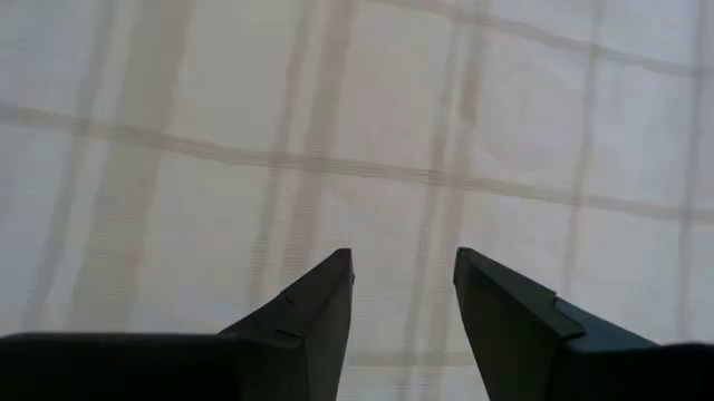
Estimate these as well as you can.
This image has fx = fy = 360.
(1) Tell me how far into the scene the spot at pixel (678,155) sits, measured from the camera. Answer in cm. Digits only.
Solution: 22.6
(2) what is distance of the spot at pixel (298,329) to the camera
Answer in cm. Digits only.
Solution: 6.0
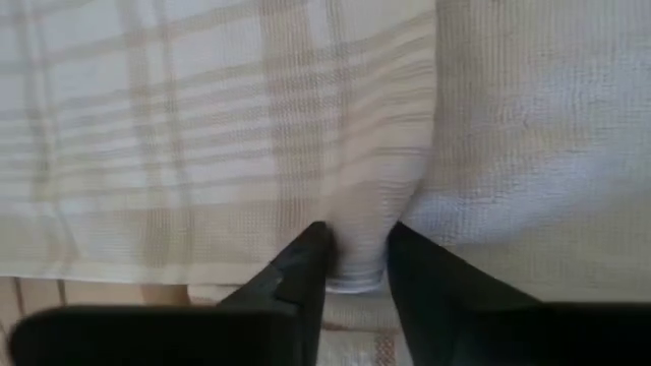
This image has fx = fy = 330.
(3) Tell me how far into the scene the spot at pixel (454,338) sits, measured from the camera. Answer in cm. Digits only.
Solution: 6.1
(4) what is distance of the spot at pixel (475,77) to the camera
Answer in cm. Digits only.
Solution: 9.4
